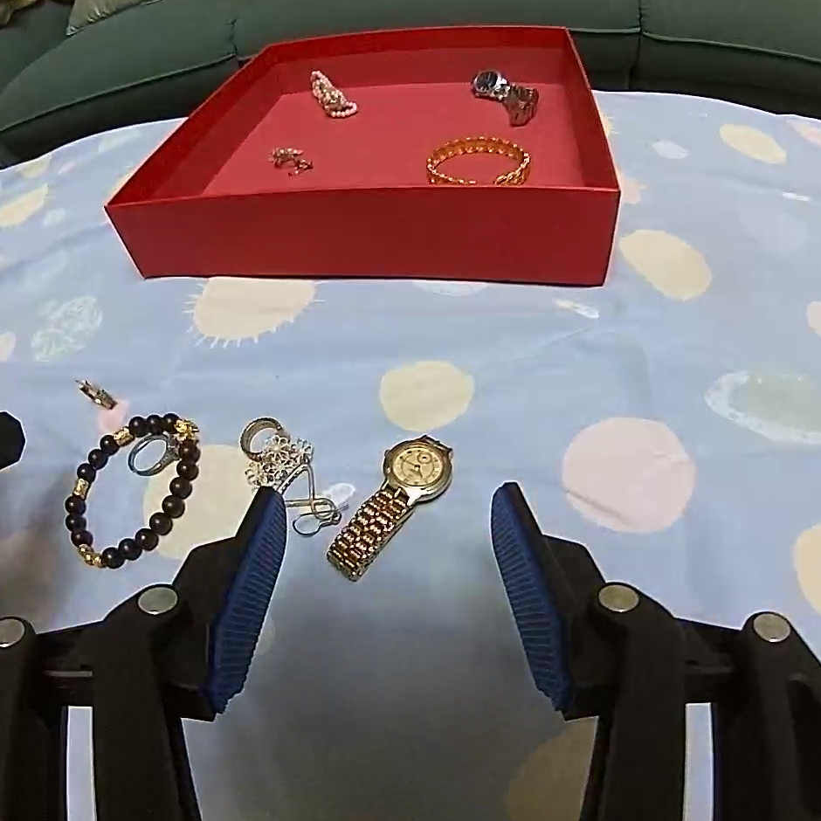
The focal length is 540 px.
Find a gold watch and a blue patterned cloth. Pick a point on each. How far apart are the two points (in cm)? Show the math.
Gold watch: at (396, 501), depth ≈ 17.0 cm
Blue patterned cloth: at (778, 357), depth ≈ 18.2 cm
Offset in the image plane ≈ 16.8 cm
Depth offset = 18.2 − 17.0 = 1.2 cm
Straight-line distance = √(offset in the image plane² + depth offset²) = √(16.8² + 1.2²) = 16.8 cm
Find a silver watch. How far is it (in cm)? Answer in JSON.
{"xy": [507, 95], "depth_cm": 34.9}
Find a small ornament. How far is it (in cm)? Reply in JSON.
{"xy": [291, 161], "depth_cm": 33.6}
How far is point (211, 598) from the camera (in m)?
0.076
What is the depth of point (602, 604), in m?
0.073
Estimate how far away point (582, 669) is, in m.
0.064
